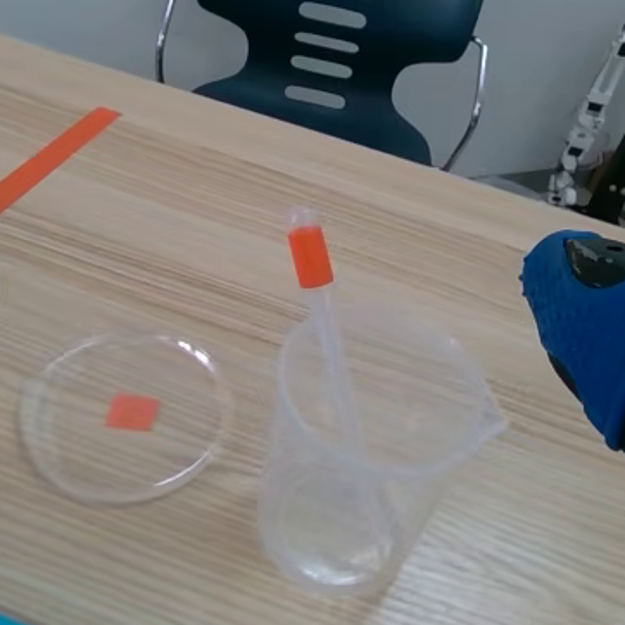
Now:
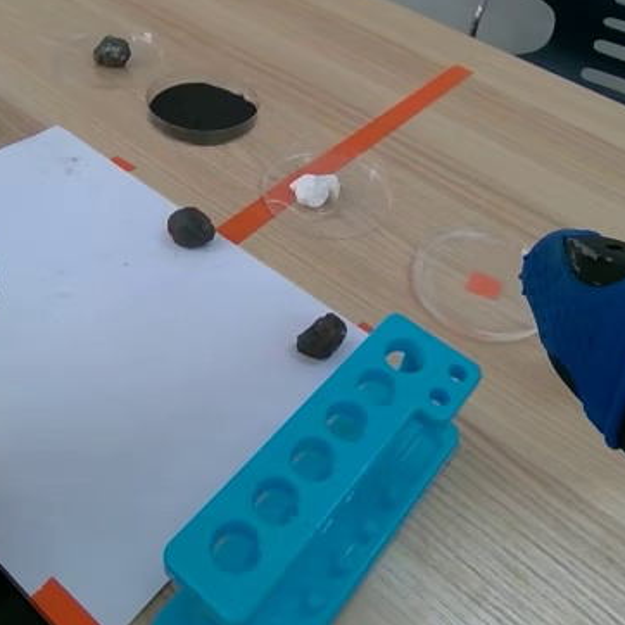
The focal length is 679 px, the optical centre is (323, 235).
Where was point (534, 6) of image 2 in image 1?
[222, 27]
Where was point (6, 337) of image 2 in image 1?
out of view
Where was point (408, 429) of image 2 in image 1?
out of view
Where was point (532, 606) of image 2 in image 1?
out of view
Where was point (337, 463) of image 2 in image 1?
out of view
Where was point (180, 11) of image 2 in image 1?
out of view
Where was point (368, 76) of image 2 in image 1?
out of view
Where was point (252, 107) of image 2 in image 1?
out of view
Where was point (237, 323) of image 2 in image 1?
out of view
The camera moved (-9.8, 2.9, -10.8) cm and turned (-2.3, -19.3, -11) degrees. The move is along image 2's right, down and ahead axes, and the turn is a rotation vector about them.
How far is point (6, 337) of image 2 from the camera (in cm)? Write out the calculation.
Same point in image 1: out of view, so can't triangulate
Estimated depth ≈ 36.9 cm
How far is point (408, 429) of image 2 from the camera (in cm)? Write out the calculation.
Same point in image 1: out of view, so can't triangulate
Estimated depth ≈ 29.7 cm
